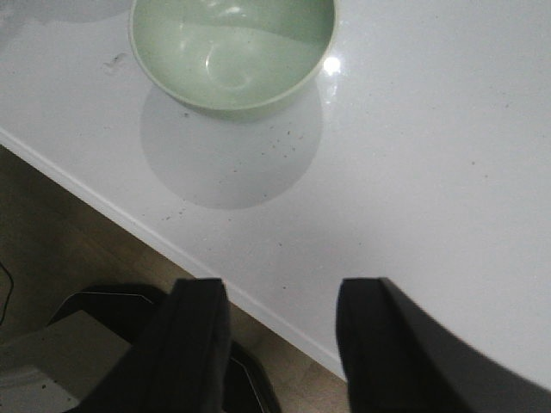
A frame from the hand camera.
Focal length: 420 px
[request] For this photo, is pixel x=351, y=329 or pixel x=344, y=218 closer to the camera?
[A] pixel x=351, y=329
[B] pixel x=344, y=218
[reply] [A]
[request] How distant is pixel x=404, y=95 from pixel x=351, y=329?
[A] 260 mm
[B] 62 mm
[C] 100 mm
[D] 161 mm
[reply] [A]
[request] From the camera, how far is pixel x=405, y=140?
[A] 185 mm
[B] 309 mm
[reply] [B]
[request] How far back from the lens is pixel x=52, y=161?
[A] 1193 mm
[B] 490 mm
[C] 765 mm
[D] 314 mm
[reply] [D]
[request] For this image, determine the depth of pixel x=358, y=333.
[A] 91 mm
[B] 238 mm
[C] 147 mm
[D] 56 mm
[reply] [A]
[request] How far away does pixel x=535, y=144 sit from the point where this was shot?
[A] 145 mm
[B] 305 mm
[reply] [B]
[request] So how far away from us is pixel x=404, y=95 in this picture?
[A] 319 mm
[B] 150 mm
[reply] [A]
